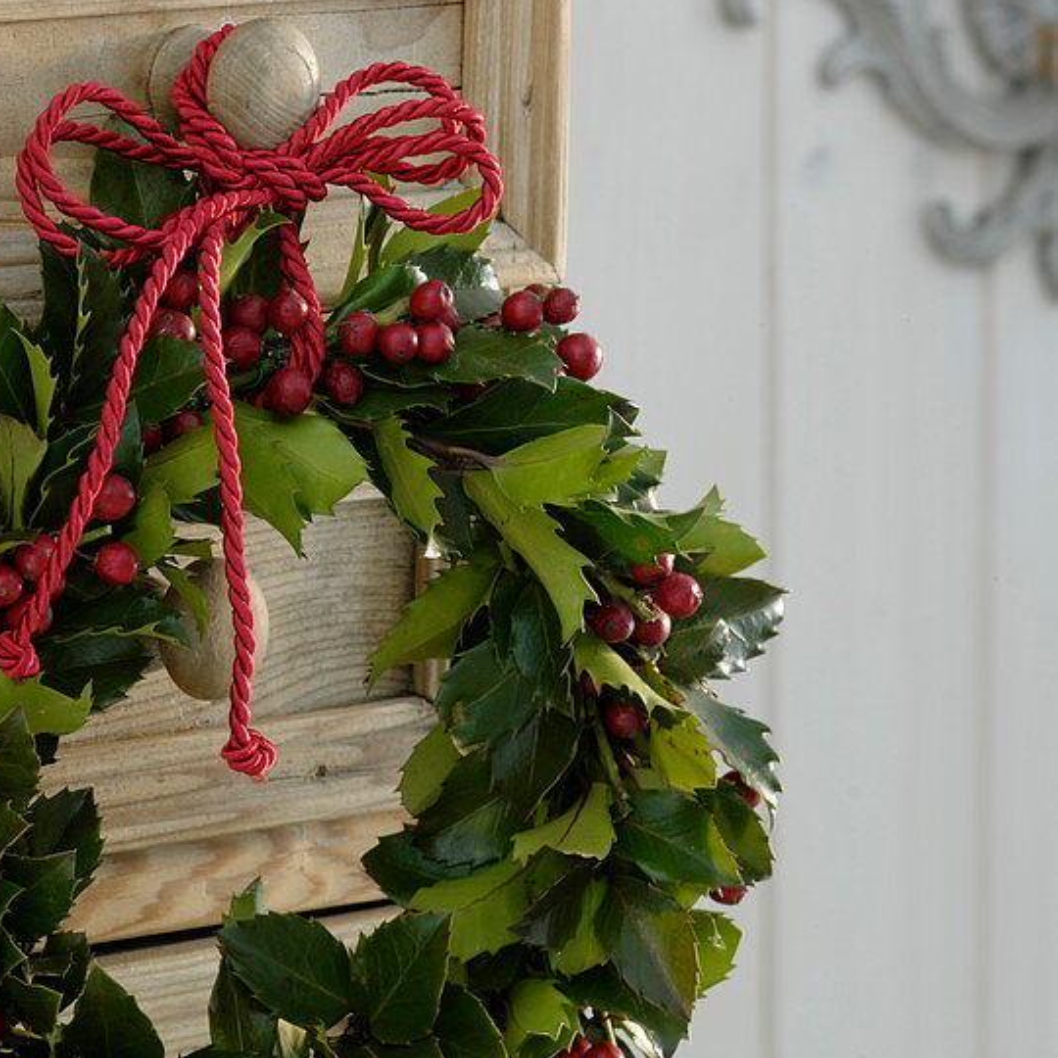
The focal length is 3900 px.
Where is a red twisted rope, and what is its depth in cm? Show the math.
Position in the image: (206, 234)
Edge pixels: (30, 673), (367, 65)
Size in pixels = sqrt((367 - 30)**2 + (673 - 65)**2) = 695 px
True size ~ 17.4 cm
Distance from the camera = focal length * true size / size in pixels = 3900 * 17.4 / 695 = 97.6 cm
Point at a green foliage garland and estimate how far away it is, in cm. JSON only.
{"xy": [475, 865], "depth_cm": 101.2}
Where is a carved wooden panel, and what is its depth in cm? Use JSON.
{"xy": [102, 8], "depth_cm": 97.9}
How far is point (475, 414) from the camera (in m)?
0.99
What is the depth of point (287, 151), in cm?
97.5
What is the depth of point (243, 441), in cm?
97.0
